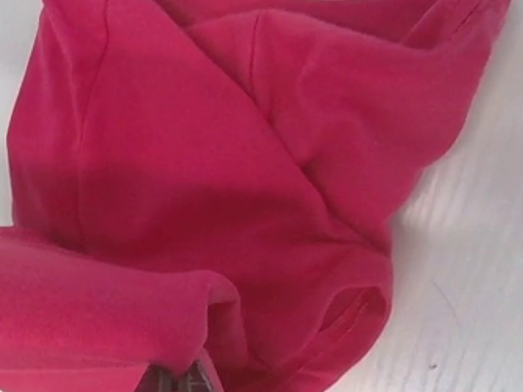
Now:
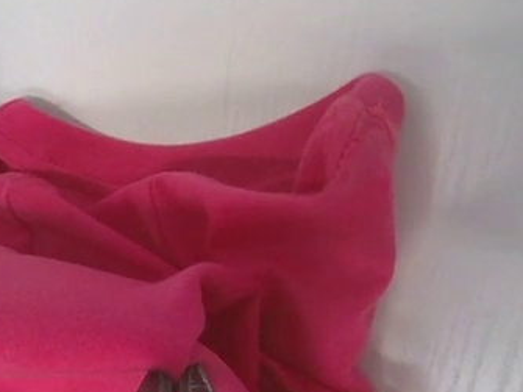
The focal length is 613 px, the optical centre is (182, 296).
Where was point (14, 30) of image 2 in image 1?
out of view
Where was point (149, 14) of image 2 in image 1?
out of view
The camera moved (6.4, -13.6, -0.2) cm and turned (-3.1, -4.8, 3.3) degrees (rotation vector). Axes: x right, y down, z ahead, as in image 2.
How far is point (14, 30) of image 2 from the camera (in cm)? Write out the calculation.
Same point in image 1: out of view, so can't triangulate
Depth ~ 29.7 cm
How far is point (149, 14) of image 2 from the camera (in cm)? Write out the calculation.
Same point in image 1: out of view, so can't triangulate
Depth ~ 25.4 cm
